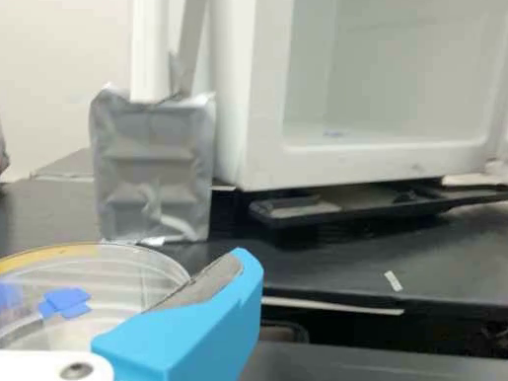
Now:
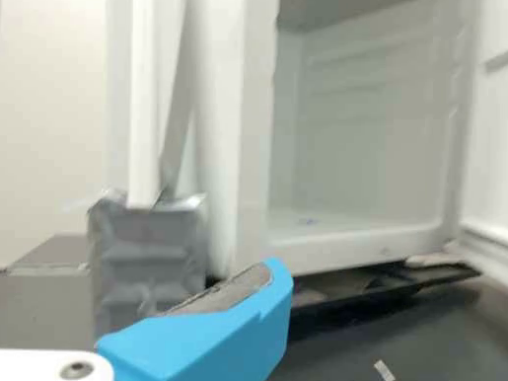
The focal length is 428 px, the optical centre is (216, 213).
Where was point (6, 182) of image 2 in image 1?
[39, 97]
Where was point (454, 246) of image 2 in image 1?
[497, 165]
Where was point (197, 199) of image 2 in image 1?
[206, 97]
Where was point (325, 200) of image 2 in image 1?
[360, 118]
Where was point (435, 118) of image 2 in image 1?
[493, 18]
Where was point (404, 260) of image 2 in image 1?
[439, 178]
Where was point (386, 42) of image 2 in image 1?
out of view
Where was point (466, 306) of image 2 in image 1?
[502, 228]
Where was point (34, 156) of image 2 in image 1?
[64, 71]
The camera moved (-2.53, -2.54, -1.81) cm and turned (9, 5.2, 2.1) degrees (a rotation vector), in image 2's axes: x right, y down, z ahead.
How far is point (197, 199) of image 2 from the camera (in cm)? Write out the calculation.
Match in image 1: (206, 97)
Lens distortion: small
Corrected for the turn = (206, 97) rotated by (-9, -5.2, -2.1) degrees = (165, 167)
Parallax in x = 165 − 197 = -32 px
Pixels from centre = 165 − 216 = -51 px
Depth = (focal length × move right − pixels from centre × move ahead) ÷ parallax = (428 × (-2.53) − (-51) × (-1.81)) ÷ (-32) = (-1082.84 − 92.31) ÷ (-32) = -1175.15 ÷ (-32) = 36.7 cm
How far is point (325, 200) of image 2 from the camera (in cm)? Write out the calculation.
Match in image 1: (360, 118)
Lens distortion: small
Corrected for the turn = (360, 118) rotated by (-9, -5.2, -2.1) degrees = (313, 184)
Parallax in y = 184 − 200 = -16 px
Pixels from centre = 184 − 213 = -29 px
Depth = (focal length × move down − pixels from centre × move ahead) ÷ parallax = (428 × (-2.54) − (-29) × (-1.81)) ÷ (-16) = (-1087.12 − 52.49) ÷ (-16) = -1139.61 ÷ (-16) = 71.2 cm
